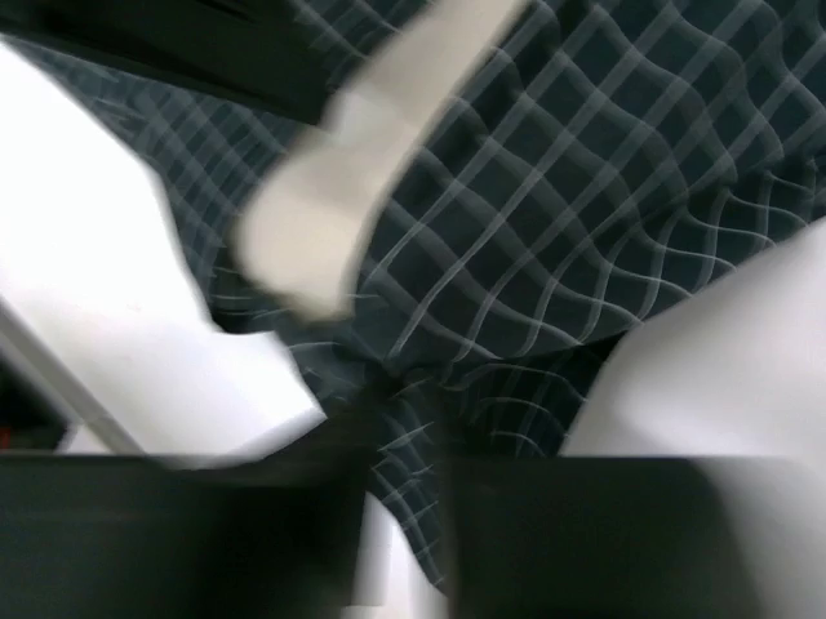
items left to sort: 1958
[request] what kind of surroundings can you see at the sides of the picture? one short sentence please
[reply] there are plain, smooth white surfaces on the left and right.
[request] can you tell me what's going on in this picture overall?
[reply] it's a close-up of crumpled dark fabric with a pale grid pattern, with white surfaces on either side. a long, blurry cream-coloured piece and a dark shape reach in from the top. the bottom of the picture is mostly covered by a blurry dark area.
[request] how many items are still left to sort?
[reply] 1958 items
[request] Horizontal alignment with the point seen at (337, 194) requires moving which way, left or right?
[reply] The answer is left.
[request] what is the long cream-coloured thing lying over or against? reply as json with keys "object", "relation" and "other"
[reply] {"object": "long cream-coloured thing", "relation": "against", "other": "dark checked cloth"}
